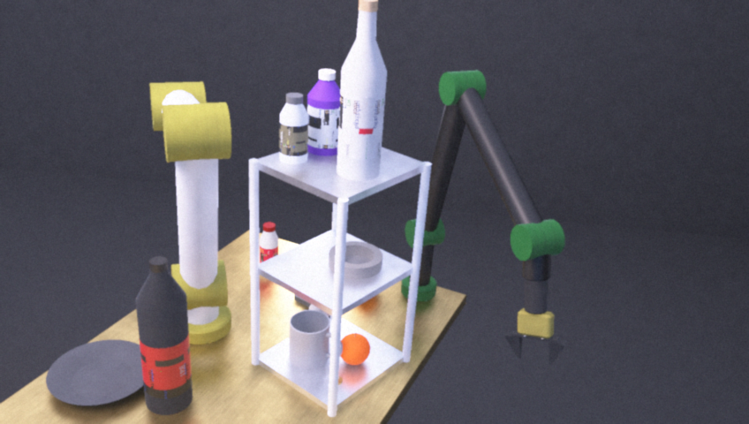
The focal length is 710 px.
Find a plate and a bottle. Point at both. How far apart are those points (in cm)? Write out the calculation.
Plate: pixel (96, 373), depth ≈ 141.7 cm
Bottle: pixel (164, 341), depth ≈ 125.7 cm
Gap in the image plane ≈ 20.6 cm
Depth gap = 141.7 − 125.7 = 16.0 cm
Straight-line distance = √(gap in the image plane² + depth gap²) = √(20.6² + 16.0²) = 26.1 cm
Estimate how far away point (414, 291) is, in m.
1.438
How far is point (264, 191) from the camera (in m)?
4.389
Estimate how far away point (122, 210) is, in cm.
405.7
